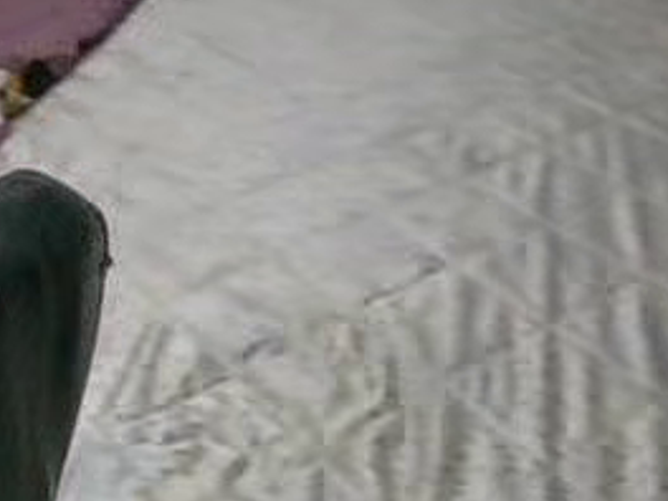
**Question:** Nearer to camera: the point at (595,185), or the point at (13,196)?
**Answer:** point at (13,196)

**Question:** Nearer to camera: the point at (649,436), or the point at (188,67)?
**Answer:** point at (649,436)

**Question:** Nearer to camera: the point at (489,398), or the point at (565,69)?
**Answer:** point at (489,398)

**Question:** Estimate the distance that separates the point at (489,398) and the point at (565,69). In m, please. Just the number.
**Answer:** 0.509

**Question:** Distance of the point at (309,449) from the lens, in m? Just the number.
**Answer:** 0.624

